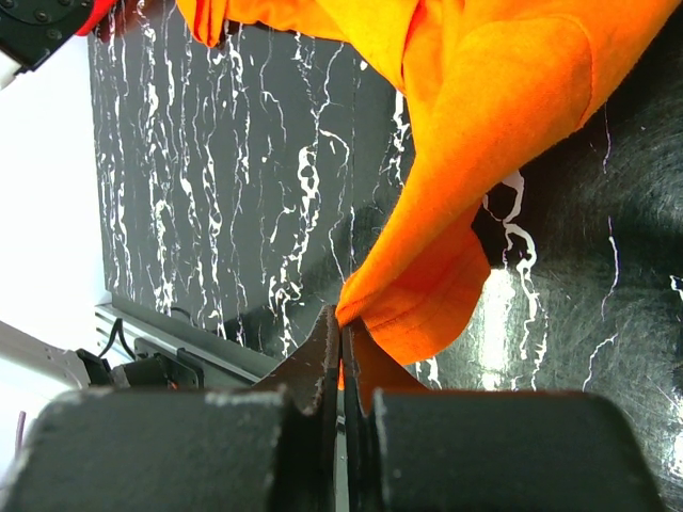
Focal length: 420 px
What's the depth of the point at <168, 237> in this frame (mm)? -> 551
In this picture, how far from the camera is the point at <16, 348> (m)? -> 0.376
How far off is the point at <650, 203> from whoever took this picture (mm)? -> 200
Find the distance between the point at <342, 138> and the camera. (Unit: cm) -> 32.9
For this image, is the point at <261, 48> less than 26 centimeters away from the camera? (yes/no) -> No
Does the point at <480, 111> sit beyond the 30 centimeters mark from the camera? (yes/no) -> No
